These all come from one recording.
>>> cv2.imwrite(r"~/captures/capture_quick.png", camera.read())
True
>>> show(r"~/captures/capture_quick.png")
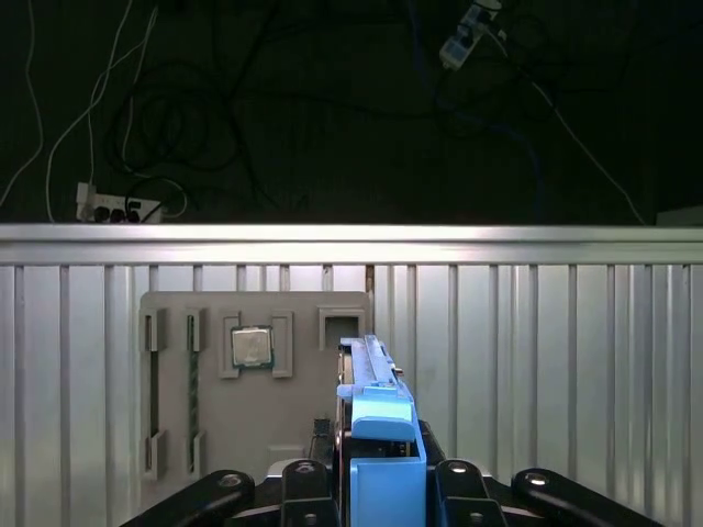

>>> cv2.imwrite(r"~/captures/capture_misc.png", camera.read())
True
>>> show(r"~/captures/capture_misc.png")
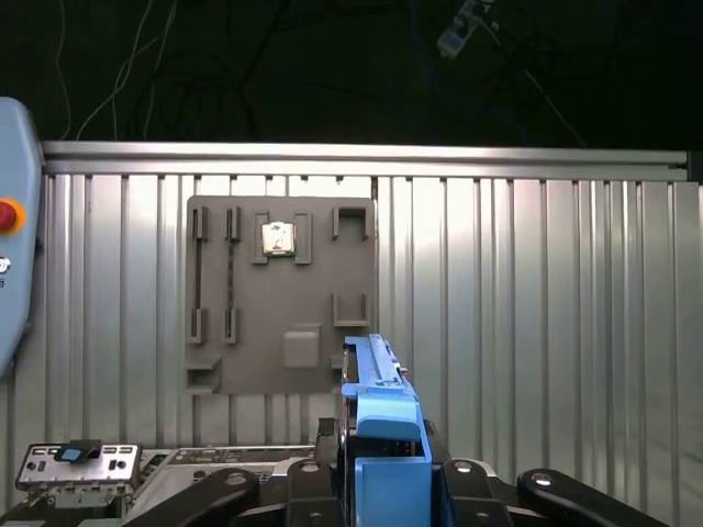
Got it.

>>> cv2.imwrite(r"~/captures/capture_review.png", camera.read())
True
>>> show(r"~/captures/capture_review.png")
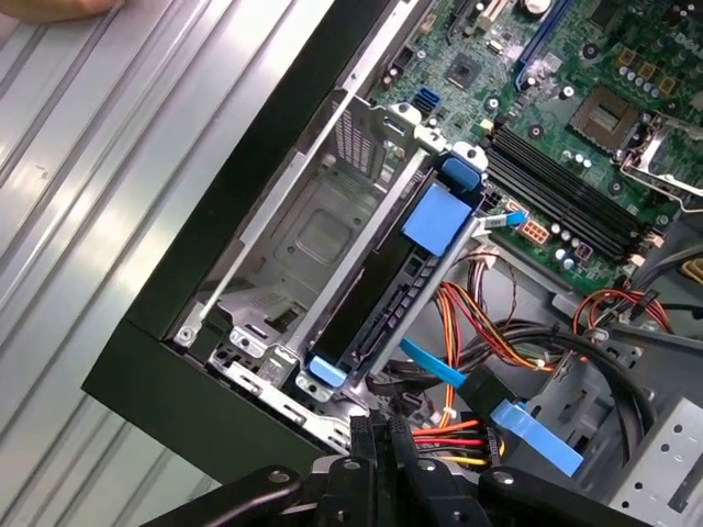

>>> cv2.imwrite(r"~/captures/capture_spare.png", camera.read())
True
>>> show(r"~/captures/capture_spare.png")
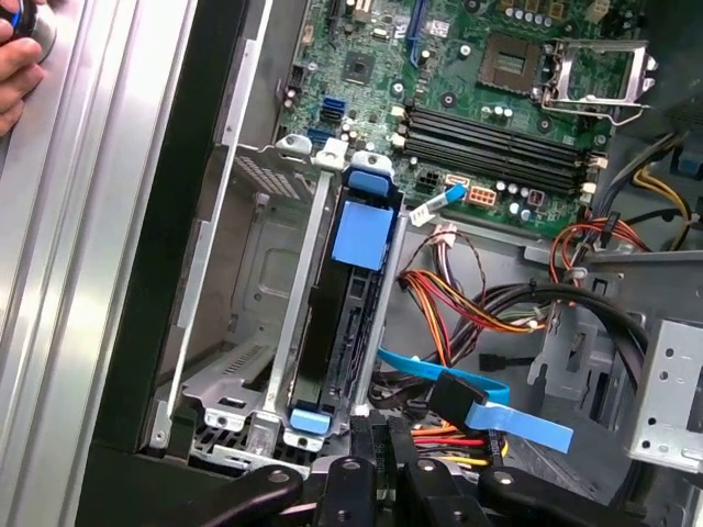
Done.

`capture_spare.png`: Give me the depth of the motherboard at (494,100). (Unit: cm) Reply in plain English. Close to 32.8 cm.
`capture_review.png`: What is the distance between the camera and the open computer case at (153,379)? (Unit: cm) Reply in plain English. The camera is 17.8 cm from the open computer case at (153,379).
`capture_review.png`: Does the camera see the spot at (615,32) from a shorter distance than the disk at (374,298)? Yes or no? No.
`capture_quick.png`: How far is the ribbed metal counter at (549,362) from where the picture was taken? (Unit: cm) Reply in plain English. Roughly 42.1 cm.
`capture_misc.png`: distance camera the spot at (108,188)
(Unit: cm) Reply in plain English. Close to 47.8 cm.
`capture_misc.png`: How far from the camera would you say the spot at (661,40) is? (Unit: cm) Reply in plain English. Maybe 137.4 cm.
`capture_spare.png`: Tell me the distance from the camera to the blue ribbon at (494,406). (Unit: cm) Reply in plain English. About 13.5 cm from the camera.
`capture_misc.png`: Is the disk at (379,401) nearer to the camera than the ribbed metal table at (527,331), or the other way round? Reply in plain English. Should be the disk.
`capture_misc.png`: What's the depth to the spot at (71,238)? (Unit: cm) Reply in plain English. It's about 47.5 cm away.
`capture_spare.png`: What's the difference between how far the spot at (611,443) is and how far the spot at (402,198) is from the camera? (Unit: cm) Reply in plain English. Approximately 5.5 cm.
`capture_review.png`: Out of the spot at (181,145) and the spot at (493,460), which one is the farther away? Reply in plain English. The spot at (181,145) is deeper.
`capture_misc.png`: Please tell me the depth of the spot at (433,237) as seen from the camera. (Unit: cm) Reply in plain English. Maybe 49.9 cm.
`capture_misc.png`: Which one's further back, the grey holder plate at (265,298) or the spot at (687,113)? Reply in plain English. That would be the spot at (687,113).
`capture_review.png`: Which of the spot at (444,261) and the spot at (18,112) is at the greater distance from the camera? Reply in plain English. Farther: the spot at (18,112)
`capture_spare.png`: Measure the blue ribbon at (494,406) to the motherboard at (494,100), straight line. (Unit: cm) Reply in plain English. Best guess: 26.6 cm.
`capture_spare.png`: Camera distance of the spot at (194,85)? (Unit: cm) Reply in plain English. Roughly 17.1 cm from the viewpoint.
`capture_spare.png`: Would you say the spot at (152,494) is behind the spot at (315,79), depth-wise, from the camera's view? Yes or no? No.
